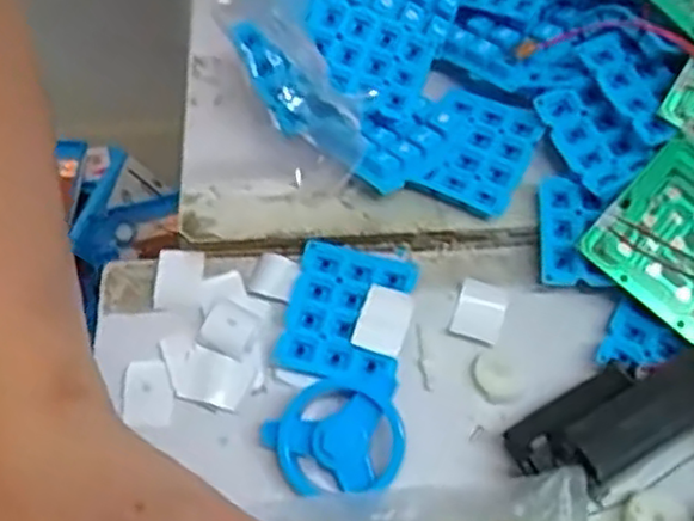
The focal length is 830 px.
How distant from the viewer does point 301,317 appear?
1.144ft

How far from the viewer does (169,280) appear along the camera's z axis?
14.26 inches

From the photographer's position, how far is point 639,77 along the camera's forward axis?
368 millimetres

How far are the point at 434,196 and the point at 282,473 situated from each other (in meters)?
0.137

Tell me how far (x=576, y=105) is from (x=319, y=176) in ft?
0.395

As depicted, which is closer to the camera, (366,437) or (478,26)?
(366,437)

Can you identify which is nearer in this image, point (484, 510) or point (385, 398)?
point (484, 510)

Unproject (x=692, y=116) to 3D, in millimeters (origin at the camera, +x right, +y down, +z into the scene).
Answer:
(144, -60, 348)

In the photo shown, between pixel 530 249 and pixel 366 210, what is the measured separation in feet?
0.248

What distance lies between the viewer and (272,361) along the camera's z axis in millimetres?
343

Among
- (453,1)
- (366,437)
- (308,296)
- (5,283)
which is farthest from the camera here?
(453,1)

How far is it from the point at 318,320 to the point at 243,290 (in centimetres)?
3.8

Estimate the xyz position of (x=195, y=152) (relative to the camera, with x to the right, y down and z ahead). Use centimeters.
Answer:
(-7.2, -5.1, 39.0)

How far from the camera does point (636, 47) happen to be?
367 millimetres

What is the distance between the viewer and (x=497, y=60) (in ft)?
1.250

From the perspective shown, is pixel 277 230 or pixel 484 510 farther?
pixel 277 230

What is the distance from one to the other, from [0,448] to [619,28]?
0.302 metres

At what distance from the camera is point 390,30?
1.271ft

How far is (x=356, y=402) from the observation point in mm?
317

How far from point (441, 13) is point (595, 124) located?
0.297ft

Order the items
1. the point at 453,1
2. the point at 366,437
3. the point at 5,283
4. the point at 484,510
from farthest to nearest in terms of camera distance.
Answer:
the point at 453,1 → the point at 366,437 → the point at 484,510 → the point at 5,283

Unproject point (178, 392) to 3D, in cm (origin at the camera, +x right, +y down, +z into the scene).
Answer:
(-6.9, 5.4, 33.8)

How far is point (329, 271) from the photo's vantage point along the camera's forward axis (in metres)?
0.360
